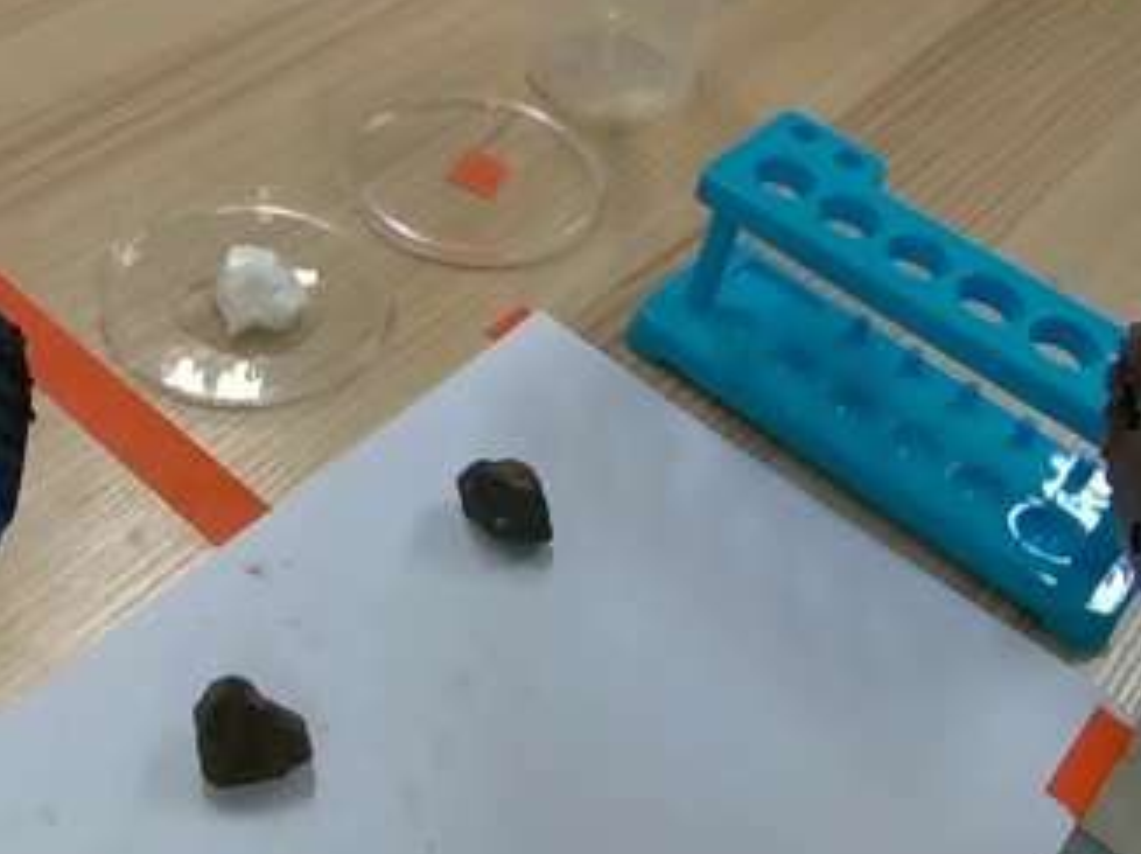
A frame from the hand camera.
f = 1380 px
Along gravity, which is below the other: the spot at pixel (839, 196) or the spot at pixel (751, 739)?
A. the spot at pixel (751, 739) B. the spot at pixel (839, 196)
A. the spot at pixel (751, 739)
